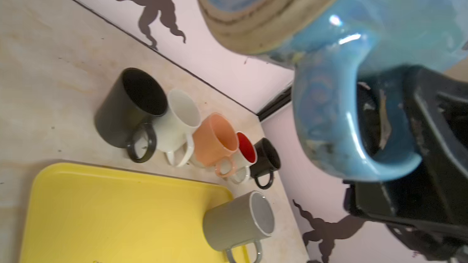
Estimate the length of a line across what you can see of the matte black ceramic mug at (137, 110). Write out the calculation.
True span ≈ 12.1 cm
Edges: (116, 146), (156, 81)
Span in the image = √((156 − 116)² + (146 − 81)²) = 76 px
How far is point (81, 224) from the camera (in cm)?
26.3
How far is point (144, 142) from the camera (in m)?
0.357
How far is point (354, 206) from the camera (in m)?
0.158
